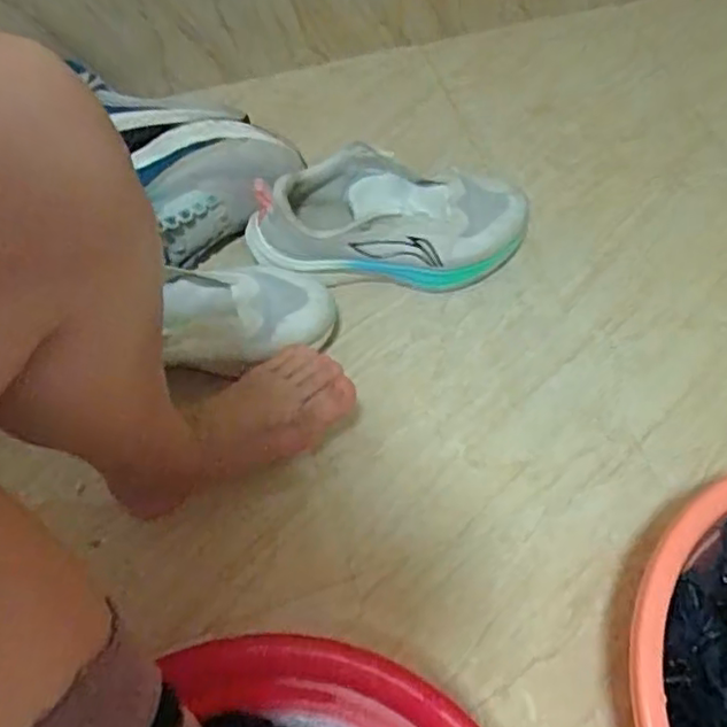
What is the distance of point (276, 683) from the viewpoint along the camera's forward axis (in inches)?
19.59

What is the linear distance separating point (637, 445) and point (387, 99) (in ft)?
1.65

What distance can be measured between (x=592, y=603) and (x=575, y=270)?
33.0 centimetres

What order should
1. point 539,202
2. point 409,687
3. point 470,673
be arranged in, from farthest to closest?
point 539,202
point 470,673
point 409,687

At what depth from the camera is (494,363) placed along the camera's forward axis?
699 millimetres

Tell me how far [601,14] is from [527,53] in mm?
165

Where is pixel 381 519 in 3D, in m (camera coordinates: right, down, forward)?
(0.017, 0.136, 0.643)

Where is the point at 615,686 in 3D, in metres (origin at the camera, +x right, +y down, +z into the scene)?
(0.200, 0.254, 0.583)

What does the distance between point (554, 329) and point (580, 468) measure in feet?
0.48

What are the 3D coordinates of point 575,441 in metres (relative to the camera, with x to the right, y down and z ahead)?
(0.198, 0.072, 0.667)

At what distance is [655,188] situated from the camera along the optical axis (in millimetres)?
792

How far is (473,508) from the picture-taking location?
2.098ft

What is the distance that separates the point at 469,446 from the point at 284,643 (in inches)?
10.01

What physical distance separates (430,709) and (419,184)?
0.47 metres

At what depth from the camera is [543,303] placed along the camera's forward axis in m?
0.73

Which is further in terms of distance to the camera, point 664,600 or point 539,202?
point 539,202

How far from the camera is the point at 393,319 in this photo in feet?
2.38

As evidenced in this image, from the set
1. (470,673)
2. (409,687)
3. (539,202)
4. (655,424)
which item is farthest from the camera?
(539,202)

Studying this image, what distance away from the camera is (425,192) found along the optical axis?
27.85 inches

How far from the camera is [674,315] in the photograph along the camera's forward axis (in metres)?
0.72

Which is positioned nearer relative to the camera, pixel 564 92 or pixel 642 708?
pixel 642 708

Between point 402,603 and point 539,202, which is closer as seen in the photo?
point 402,603

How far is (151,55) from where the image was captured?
31.75 inches
